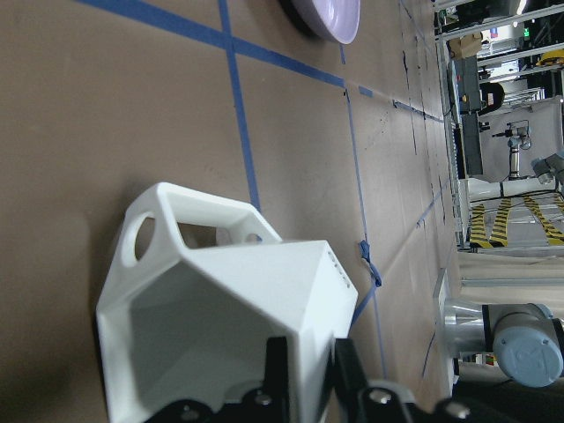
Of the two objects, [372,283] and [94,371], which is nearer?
[94,371]

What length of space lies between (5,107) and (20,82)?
0.034ft

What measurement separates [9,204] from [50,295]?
0.102 feet

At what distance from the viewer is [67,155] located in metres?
0.140

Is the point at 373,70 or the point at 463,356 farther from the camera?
the point at 463,356

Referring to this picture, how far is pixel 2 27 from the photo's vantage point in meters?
0.124

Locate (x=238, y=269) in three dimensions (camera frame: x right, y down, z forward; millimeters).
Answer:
(-15, 19, 130)

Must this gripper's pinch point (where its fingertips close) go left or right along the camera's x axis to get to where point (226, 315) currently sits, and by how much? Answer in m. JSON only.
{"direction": "left", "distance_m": 0.040}

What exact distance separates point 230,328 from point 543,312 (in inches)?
37.80

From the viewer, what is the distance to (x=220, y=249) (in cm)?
13.5

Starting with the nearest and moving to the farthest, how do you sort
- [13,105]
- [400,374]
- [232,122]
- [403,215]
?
[13,105]
[232,122]
[400,374]
[403,215]

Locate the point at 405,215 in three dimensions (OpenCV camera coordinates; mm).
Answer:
(212, 8, 721)

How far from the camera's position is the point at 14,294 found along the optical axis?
4.74 inches

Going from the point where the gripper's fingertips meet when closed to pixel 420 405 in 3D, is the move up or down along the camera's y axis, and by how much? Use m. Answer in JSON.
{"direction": "down", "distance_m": 0.273}

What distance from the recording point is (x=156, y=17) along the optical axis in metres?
0.187

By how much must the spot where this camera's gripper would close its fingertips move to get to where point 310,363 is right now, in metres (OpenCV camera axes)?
(-0.004, -0.013, -0.040)

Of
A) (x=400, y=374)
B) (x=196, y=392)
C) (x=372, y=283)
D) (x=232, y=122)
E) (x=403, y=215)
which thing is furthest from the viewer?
(x=403, y=215)

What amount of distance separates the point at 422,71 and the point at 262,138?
102.5cm

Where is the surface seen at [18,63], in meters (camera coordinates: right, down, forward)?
(-0.084, -0.047, 0.128)

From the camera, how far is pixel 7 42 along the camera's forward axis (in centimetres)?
12.5

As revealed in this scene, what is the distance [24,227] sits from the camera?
0.410 ft

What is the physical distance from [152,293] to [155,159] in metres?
0.059

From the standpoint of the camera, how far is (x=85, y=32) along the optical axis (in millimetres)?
151

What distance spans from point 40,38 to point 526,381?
969 millimetres

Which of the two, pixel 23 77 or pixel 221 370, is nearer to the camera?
pixel 23 77

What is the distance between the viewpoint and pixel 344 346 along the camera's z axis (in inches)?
5.81

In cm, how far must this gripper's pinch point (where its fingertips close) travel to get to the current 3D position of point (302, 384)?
4.6
